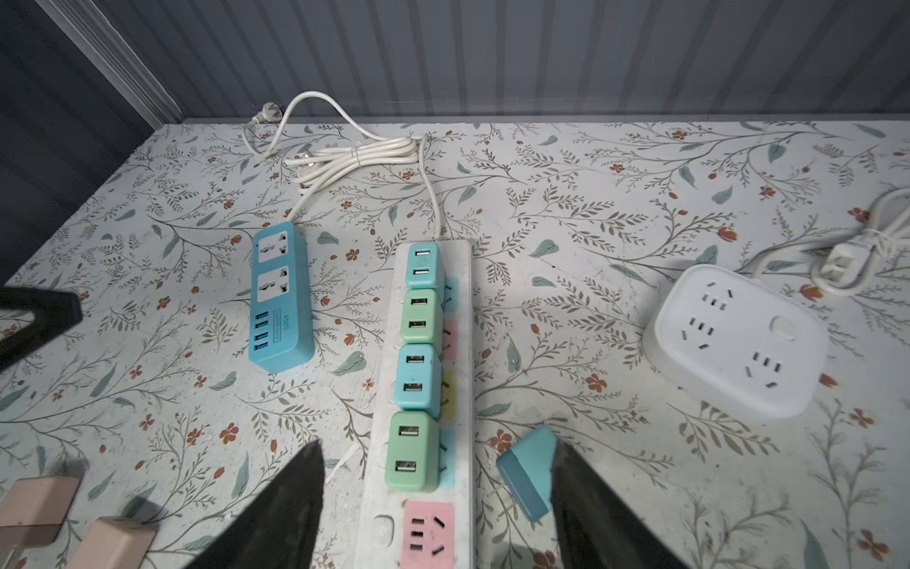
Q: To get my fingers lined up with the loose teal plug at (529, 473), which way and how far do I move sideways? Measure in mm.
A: 64 millimeters right or so.
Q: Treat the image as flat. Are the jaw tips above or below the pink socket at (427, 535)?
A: In the image, the jaw tips are above the pink socket at (427, 535).
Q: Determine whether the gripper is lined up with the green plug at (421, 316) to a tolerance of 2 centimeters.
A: nope
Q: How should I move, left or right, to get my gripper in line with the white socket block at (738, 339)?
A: Right, no doubt.
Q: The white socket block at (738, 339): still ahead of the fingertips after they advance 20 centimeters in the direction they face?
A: nope
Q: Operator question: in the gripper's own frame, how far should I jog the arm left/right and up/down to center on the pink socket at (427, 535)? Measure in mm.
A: The sideways and vertical offset from the gripper's axis to the pink socket at (427, 535) is 5 millimeters left and 146 millimeters down.
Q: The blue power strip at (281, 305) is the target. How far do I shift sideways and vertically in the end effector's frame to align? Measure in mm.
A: Aligning the claw with the blue power strip at (281, 305) in the gripper's own frame takes 153 millimeters left and 79 millimeters down.
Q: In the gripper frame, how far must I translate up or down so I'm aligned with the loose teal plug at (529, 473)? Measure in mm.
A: For the arm to point straight at the loose teal plug at (529, 473), its up/down shift in the end effector's frame is 123 millimeters down.
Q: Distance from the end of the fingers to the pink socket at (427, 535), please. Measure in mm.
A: Approximately 155 millimeters.
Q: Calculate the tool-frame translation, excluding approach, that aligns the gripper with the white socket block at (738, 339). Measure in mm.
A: The gripper should go 226 millimeters right and 58 millimeters down.
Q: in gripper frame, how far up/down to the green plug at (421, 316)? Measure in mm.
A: The up/down offset of the green plug at (421, 316) from the tool axis, in the end effector's frame, is 42 millimeters down.
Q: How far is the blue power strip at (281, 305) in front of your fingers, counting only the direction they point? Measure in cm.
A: 21.2 centimeters ahead.
